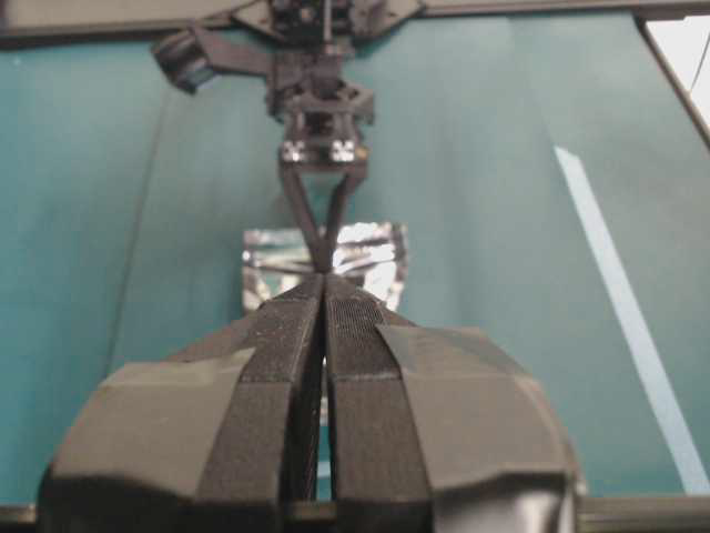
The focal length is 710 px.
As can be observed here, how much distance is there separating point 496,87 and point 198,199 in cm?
28.6

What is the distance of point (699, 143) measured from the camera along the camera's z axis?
0.570 metres

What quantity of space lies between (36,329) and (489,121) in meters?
0.387

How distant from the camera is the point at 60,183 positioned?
21.77 inches

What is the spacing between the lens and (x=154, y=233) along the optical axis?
512mm

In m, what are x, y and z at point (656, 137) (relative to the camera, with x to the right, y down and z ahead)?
(0.258, -0.102, 0.577)

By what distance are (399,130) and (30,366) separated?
33.5 centimetres

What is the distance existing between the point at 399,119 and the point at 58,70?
1.083 feet

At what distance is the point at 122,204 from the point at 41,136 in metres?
0.125

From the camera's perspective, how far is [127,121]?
60.7 cm

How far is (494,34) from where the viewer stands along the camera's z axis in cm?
69.1

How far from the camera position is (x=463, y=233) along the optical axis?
506 mm

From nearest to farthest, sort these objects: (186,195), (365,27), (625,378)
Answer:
(625,378) < (186,195) < (365,27)

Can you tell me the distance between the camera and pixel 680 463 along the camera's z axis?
1.247 feet

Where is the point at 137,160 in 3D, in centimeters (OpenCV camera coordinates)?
(-16.5, -8.2, 57.0)

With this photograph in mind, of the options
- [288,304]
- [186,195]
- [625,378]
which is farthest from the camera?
[186,195]

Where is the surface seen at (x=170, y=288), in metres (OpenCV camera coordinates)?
(-0.115, 0.018, 0.475)

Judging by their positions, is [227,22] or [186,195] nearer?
[186,195]

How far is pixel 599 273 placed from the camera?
47.7cm

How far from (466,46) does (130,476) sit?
0.669 metres

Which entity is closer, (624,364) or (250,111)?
(624,364)

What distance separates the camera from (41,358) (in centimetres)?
43.9
